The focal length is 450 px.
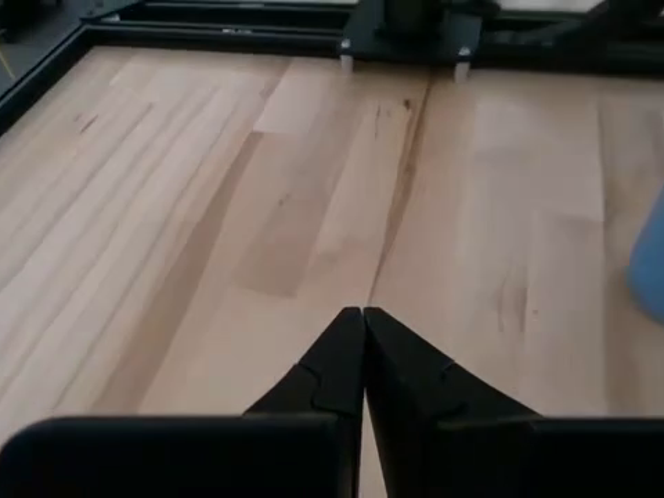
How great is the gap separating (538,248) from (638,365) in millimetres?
87

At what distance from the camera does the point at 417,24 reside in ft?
1.313

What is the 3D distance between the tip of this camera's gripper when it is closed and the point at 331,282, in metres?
0.181

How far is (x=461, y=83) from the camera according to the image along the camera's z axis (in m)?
0.402

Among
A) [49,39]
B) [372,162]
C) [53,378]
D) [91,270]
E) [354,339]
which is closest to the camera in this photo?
[354,339]

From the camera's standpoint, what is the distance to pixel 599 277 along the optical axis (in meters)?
0.276

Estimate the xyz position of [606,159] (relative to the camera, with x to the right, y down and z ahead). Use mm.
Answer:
(203, -66, 333)

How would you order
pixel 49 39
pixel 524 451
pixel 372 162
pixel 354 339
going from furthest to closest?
pixel 49 39, pixel 372 162, pixel 354 339, pixel 524 451

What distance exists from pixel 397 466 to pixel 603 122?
0.373 meters

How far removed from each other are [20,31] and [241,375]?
2990 millimetres

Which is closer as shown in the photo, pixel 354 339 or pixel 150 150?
pixel 354 339

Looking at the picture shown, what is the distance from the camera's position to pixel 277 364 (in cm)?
26.0

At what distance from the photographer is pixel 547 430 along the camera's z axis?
1.37 inches

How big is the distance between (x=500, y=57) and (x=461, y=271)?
0.228m

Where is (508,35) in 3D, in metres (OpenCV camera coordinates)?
(0.157, -0.190, 0.401)

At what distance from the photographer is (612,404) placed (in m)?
0.232

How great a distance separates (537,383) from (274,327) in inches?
5.97

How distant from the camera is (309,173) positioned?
1.158 feet

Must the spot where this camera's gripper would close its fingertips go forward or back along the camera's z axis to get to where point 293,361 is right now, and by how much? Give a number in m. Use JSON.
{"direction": "forward", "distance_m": 0.151}

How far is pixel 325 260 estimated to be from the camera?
0.302m

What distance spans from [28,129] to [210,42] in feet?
0.662

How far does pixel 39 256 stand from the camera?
1.072ft

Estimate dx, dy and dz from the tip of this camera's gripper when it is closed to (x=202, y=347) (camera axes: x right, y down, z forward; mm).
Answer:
(-87, 40, 161)

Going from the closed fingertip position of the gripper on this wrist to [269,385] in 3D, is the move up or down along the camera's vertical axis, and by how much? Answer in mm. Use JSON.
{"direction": "down", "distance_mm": 58}

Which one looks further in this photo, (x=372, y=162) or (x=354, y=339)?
(x=372, y=162)

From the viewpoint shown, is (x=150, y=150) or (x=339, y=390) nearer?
(x=339, y=390)

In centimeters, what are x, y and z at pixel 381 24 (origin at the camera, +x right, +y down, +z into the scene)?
(4.6, -21.3, 42.5)
